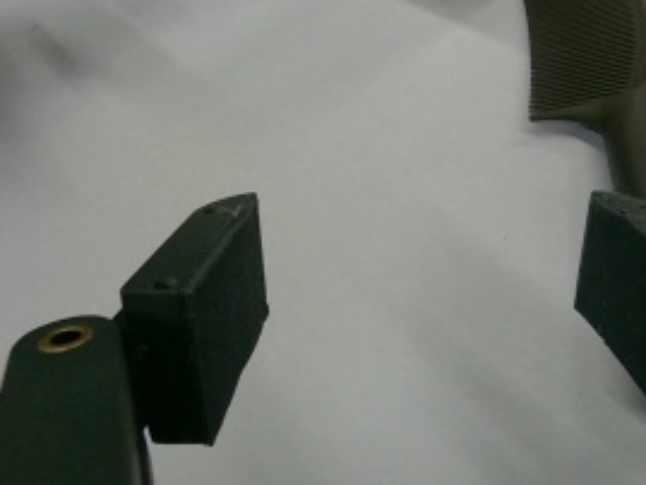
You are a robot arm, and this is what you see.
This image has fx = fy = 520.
**Question:** What's the camera's distance to pixel <272, 428> in centimetres?
**Answer:** 17.2

**Question:** Estimate depth: pixel <289, 392>. Report lengths in centimetres.
**Answer:** 17.7

**Question:** Pixel <130, 241> is how far from the camera in centimetres?
**Answer:** 24.5

**Question:** ok so the comb located at <599, 66> and pixel <32, 308>, which one is further away from the camera in this shot
**Answer:** pixel <32, 308>

**Question:** Compute the depth of pixel <42, 30> in camera coordinates. Report lengths in centimetres.
**Answer:** 39.5

**Question:** Estimate, in the real 3D scene, the distance from the comb located at <599, 66> to pixel <289, 392>. Report lengths in centimetres.
**Answer:** 17.3

**Question:** Checking: how far is pixel <32, 308> from pixel <42, 30> in centimetres?
**Answer:** 24.8

